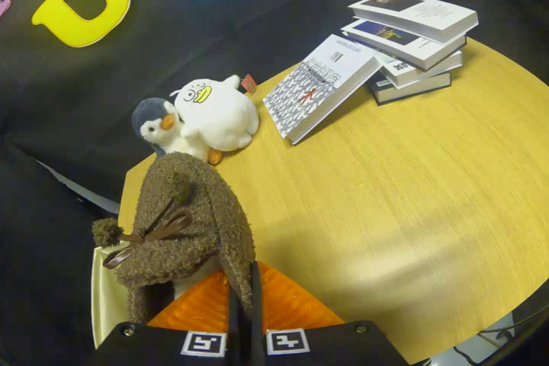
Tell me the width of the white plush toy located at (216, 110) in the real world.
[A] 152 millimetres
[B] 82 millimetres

[A] 152 millimetres

